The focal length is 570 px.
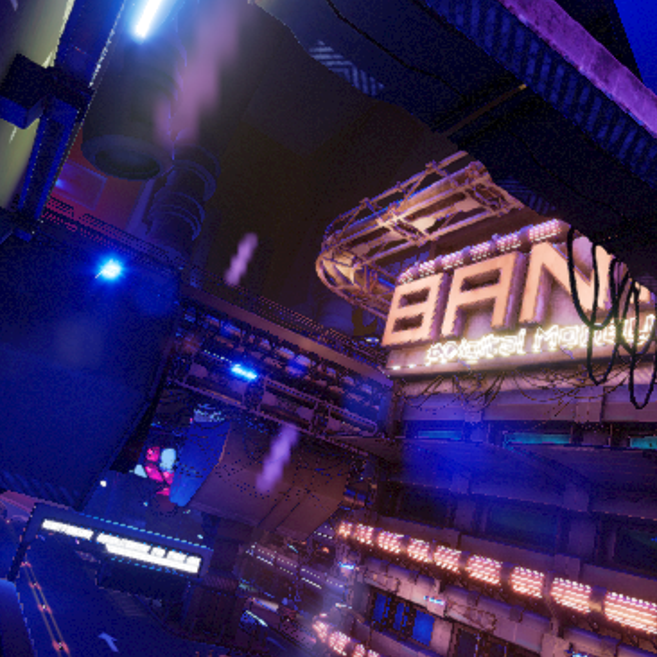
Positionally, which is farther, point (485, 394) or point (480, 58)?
point (485, 394)

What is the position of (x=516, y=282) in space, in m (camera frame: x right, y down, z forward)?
(7.29, -1.78, 24.19)

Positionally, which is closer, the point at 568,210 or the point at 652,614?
the point at 568,210

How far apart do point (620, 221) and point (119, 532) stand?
14048 millimetres

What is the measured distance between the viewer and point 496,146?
34.0 feet

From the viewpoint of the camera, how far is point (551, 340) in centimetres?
2212

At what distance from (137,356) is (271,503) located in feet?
90.5

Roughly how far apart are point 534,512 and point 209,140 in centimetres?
6458

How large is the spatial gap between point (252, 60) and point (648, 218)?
7580cm

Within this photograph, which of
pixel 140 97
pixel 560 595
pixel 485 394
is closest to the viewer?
pixel 140 97

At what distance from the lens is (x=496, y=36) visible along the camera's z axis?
7.75 ft

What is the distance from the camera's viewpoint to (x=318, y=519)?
41773mm

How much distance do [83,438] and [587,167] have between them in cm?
1328

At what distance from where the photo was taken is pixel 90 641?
28276 millimetres

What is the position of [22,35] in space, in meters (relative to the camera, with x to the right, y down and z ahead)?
(-3.25, -3.09, 5.79)

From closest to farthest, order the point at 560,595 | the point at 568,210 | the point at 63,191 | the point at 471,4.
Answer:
1. the point at 471,4
2. the point at 568,210
3. the point at 560,595
4. the point at 63,191

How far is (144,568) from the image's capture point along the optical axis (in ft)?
50.7

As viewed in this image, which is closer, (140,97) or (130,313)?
(130,313)

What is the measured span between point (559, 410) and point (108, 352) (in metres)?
16.1

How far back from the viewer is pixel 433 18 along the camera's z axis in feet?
27.2

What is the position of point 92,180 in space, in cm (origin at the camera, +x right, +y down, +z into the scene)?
(-3215, -1994, 7470)

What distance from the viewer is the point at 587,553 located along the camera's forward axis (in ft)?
64.0

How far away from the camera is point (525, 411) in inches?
912
